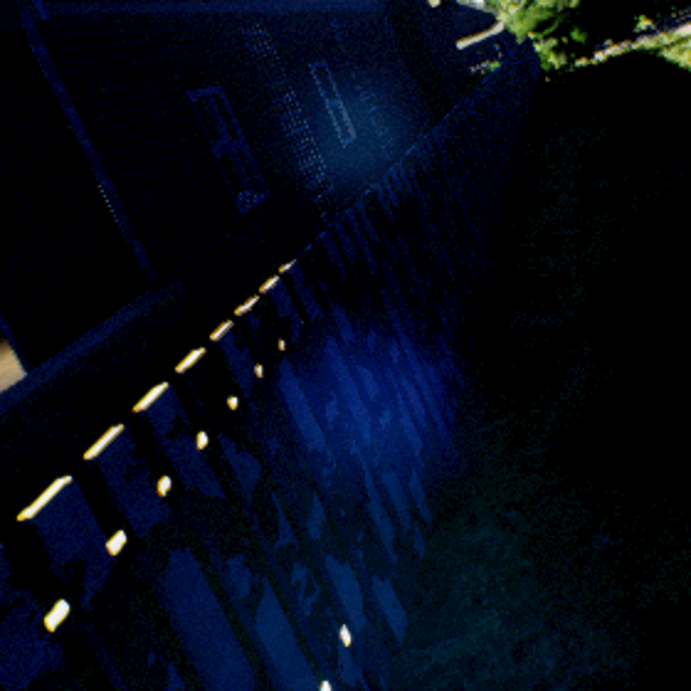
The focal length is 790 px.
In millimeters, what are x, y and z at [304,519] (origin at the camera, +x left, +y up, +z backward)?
(116, -487, -2356)

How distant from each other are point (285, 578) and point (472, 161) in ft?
18.4

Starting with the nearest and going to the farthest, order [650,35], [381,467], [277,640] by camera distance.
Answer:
1. [277,640]
2. [381,467]
3. [650,35]

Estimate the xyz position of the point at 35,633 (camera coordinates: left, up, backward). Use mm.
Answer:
(519, -472, -1403)

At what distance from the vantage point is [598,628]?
263 centimetres

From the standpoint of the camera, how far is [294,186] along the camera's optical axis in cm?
1134

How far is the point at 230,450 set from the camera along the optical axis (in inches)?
82.5

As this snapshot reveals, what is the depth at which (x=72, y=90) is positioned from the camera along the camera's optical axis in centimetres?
717

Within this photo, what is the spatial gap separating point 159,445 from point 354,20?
17.3m

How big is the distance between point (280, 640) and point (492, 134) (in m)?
7.91

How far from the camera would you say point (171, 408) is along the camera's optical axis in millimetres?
1912

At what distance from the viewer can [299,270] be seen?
282 centimetres

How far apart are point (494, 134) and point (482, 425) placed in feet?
19.5

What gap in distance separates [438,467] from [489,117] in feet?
22.2

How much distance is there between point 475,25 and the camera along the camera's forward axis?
191 feet

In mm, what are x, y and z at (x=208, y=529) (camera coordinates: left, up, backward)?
(320, -418, -1921)

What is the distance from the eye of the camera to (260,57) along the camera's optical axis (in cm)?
1144

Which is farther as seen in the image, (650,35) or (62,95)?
(650,35)

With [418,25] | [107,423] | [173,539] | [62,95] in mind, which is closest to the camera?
[173,539]

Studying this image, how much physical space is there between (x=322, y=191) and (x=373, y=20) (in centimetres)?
900

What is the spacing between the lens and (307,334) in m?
2.80

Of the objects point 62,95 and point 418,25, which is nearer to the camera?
point 62,95

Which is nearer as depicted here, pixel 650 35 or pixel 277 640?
pixel 277 640
